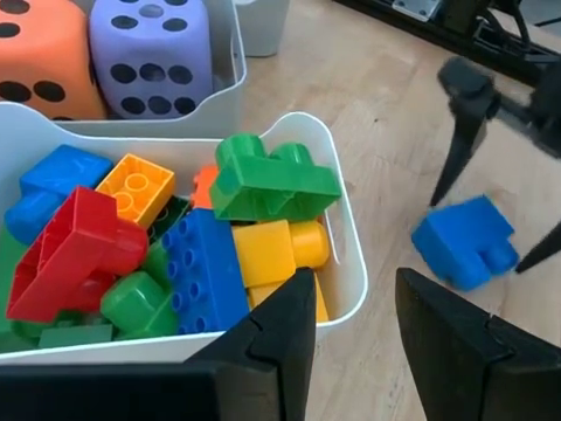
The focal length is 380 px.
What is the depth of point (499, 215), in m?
0.29
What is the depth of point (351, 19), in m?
0.48
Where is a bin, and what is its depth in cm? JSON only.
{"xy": [4, 136], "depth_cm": 19.3}
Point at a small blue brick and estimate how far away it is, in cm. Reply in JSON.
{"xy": [71, 167], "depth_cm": 21.0}
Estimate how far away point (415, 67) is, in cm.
44.4
